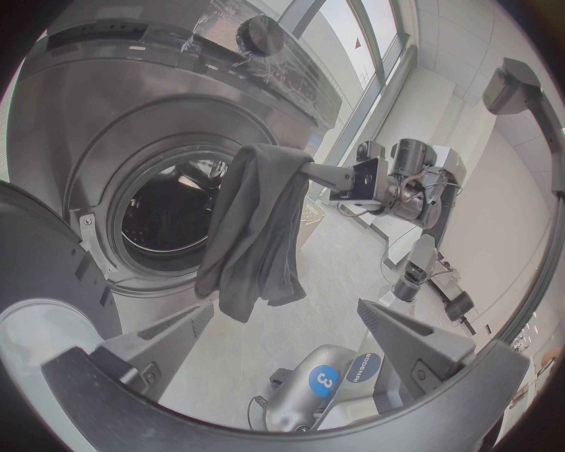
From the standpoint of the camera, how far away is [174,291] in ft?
1.127

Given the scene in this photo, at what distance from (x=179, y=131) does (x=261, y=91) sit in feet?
0.417

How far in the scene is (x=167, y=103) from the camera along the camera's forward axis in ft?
0.377

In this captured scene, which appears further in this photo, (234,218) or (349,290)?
(349,290)

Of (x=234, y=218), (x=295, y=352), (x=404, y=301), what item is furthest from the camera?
(x=295, y=352)

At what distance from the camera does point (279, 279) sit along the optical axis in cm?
21.0

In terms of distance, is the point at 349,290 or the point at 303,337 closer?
the point at 303,337

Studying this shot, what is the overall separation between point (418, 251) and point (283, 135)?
489 millimetres

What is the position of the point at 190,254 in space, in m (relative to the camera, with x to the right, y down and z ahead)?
(-0.261, 0.082, 0.394)

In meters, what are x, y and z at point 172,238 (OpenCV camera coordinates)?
(-0.319, 0.037, 0.389)

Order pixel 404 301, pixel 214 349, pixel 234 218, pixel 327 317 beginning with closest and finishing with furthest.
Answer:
pixel 234 218 → pixel 404 301 → pixel 214 349 → pixel 327 317

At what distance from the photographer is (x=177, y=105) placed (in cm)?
12.6

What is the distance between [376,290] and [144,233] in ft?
5.217

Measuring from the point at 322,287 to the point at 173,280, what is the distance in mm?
880

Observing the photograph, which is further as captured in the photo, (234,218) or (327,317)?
(327,317)

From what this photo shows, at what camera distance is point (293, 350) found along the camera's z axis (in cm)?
56.5

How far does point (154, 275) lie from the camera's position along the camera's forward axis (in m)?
0.264

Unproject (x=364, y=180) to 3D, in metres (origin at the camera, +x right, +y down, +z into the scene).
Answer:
(0.098, -0.053, 0.164)

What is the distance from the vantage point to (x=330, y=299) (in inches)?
35.36

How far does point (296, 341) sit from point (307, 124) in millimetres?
823

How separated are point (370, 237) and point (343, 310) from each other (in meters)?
1.681

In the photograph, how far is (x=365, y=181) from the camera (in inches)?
6.43

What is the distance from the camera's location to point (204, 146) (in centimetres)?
19.2
